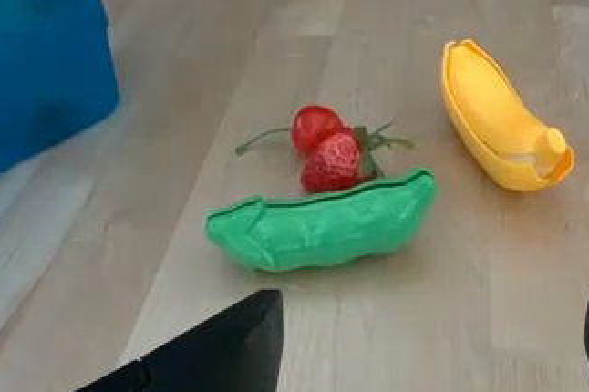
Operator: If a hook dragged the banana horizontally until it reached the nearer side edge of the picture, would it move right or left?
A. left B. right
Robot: B
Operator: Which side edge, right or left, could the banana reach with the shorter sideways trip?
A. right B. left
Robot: A
